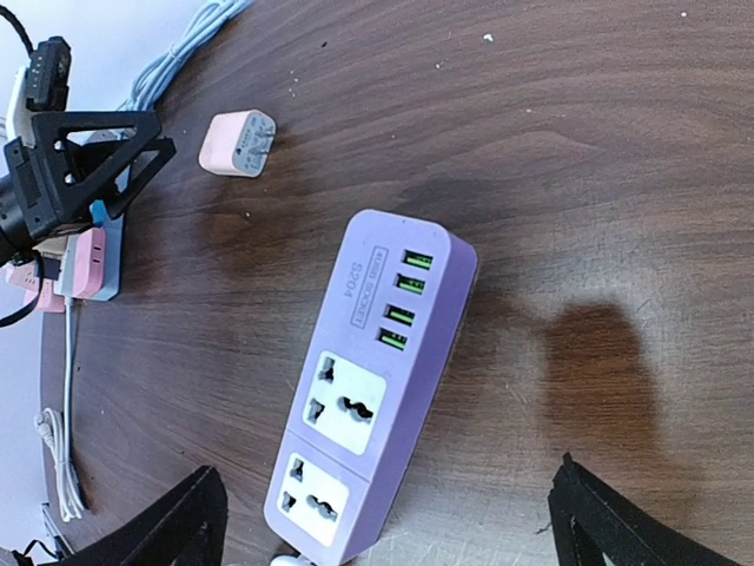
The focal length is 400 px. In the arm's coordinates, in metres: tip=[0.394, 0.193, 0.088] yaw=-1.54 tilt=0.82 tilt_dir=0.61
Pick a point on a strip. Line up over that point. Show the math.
Strip: at (377, 389)
Where the gripper would land: (480, 446)
Offset right in the image ≈ -0.029 m
Offset up in the image ≈ 0.026 m
Image right, in the arm's axes = (cos(yaw), sin(yaw)) = (cos(-1.54), sin(-1.54)) = (0.031, -1.000)
Image up, in the arm's axes = (-sin(yaw), cos(yaw)) = (1.000, 0.031)
Move = offset right × image right + offset up × image up = -0.029 × (0.031, -1.000) + 0.026 × (1.000, 0.031) = (0.025, 0.030) m
Goal = tip + move = (0.394, 0.193) + (0.025, 0.030) = (0.419, 0.223) m
Length of the move = √(0.025² + 0.030²) = 0.039 m
Already lined up (within 0.02 m)? 0.039 ≥ 0.02, so no
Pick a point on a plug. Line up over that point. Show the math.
Plug: at (236, 144)
Where the gripper would land: (480, 446)
Offset right in the image ≈ -0.128 m
Offset up in the image ≈ 0.170 m
Image right, in the arm's axes = (cos(yaw), sin(yaw)) = (cos(-1.54), sin(-1.54)) = (0.031, -1.000)
Image up, in the arm's axes = (-sin(yaw), cos(yaw)) = (1.000, 0.031)
Move = offset right × image right + offset up × image up = -0.128 × (0.031, -1.000) + 0.170 × (1.000, 0.031) = (0.166, 0.133) m
Goal = tip + move = (0.394, 0.193) + (0.166, 0.133) = (0.560, 0.326) m
Length of the move = √(0.166² + 0.133²) = 0.213 m
Already lined up (within 0.02 m)? 0.213 ≥ 0.02, so no
